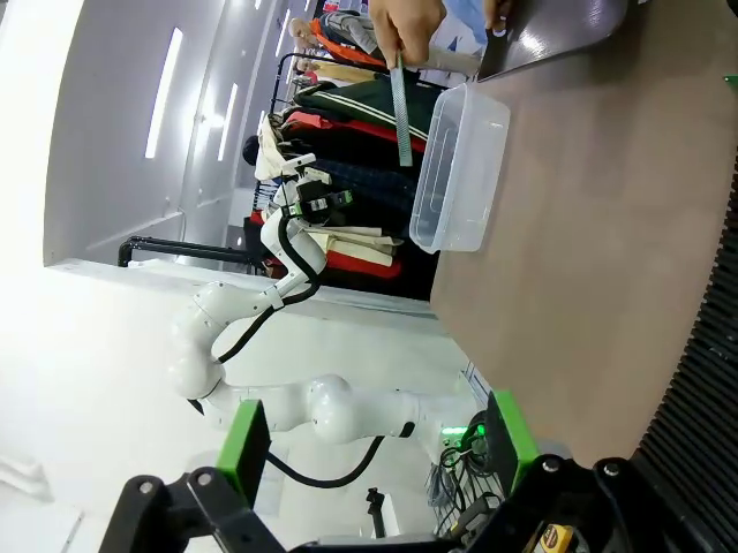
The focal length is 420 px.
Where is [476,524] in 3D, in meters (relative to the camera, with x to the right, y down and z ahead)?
(0.230, 0.516, 0.774)

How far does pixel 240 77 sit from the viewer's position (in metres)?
5.043

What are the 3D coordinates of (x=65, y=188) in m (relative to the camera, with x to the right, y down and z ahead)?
(-1.670, -0.533, 1.802)

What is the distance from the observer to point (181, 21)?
2675mm

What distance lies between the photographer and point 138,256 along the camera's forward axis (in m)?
2.173

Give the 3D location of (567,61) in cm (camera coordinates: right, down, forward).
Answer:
(30.7, -34.8, 52.9)

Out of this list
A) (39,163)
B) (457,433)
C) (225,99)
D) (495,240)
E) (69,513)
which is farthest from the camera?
(225,99)

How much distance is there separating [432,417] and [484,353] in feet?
0.985

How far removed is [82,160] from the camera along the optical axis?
6.271 ft

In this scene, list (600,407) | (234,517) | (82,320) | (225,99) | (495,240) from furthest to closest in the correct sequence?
(225,99), (82,320), (495,240), (600,407), (234,517)

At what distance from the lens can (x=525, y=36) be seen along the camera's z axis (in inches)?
22.31

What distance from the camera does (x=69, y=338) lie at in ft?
6.067

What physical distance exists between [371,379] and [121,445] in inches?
62.52

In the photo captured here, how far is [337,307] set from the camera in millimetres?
2120

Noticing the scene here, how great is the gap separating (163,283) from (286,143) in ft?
3.087

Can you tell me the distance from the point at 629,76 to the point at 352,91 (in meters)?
1.581

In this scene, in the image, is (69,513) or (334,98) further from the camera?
(69,513)

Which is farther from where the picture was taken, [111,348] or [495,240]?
[111,348]

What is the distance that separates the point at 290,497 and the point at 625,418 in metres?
2.378

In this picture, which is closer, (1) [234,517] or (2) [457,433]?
(1) [234,517]

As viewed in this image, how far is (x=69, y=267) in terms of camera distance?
1829mm

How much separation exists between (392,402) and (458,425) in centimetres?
16.5

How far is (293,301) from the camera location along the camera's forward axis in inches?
38.18
